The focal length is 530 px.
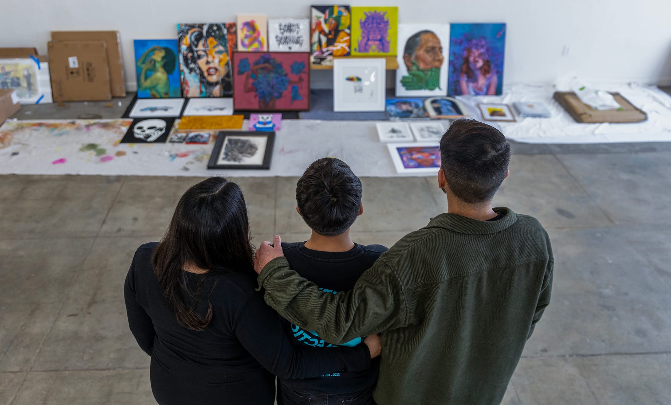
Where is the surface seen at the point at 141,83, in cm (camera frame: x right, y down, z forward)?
(-200, -122, 545)

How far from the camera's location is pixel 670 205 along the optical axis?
3914 millimetres

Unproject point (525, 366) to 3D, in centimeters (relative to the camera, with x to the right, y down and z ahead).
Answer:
(94, 81, 262)

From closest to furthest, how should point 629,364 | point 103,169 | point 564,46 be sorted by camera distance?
point 629,364 < point 103,169 < point 564,46

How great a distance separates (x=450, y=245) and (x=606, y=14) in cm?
544

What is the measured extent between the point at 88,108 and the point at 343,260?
4.64 meters

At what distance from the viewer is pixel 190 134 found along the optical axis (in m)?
4.76

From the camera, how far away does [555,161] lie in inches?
178

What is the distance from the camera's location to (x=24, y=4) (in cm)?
516

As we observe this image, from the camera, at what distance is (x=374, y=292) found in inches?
52.1

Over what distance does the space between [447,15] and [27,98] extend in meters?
4.36

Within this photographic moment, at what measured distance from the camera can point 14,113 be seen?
201 inches

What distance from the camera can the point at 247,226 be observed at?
1.49m

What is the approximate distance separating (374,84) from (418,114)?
21.3 inches

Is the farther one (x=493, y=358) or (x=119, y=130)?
(x=119, y=130)

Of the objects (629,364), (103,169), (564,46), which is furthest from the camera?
(564,46)

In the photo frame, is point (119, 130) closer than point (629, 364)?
No

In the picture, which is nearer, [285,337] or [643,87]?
[285,337]

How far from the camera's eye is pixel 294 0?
17.4 ft

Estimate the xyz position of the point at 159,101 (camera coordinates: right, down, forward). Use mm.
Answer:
(-1792, -1035, 5387)

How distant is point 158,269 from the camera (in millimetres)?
1412

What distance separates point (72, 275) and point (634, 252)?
3484 mm

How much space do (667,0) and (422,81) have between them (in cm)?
276
